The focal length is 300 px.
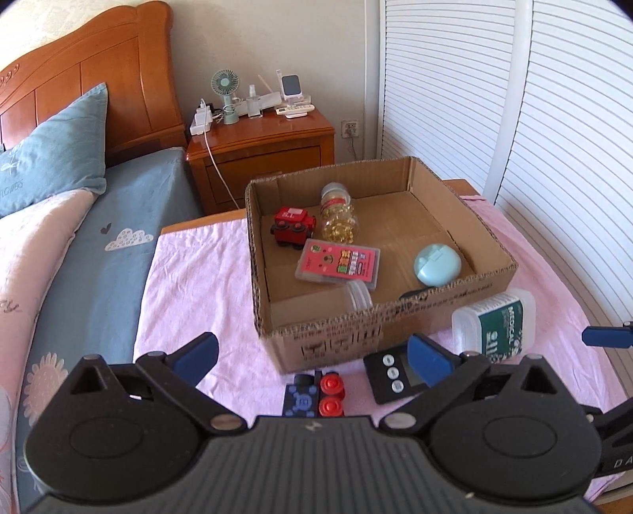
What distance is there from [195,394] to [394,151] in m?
1.31

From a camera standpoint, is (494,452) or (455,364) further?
(455,364)

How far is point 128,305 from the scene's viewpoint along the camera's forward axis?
45.0cm

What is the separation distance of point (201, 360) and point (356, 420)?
81 millimetres

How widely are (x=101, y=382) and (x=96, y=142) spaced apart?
39.97 inches

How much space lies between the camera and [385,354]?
27.0 cm

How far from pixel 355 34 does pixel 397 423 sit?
1375 mm

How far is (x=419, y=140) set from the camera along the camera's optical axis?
99.2 centimetres

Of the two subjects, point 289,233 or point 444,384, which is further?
point 289,233

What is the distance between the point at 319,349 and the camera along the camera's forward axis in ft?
0.80

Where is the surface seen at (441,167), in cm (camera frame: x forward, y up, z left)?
(90.1, 33.4, -43.8)

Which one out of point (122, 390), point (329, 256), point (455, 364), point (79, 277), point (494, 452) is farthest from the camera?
point (79, 277)

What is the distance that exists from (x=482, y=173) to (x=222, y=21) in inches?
42.50

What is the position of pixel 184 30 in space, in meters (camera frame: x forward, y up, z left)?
(0.788, 0.911, 0.497)

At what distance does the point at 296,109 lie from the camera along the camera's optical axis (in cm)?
94.5

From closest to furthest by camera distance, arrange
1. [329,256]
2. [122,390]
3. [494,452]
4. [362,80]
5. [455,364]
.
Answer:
[494,452], [122,390], [455,364], [329,256], [362,80]

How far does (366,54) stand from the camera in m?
1.03

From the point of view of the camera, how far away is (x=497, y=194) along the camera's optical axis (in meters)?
0.63

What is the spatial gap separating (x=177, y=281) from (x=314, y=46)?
1.13 metres

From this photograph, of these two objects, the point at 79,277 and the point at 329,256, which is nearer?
the point at 329,256

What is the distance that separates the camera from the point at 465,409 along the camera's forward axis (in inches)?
2.29

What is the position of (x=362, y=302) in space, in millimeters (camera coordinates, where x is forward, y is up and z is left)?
(247, -32, -42)

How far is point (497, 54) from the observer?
18.28 inches
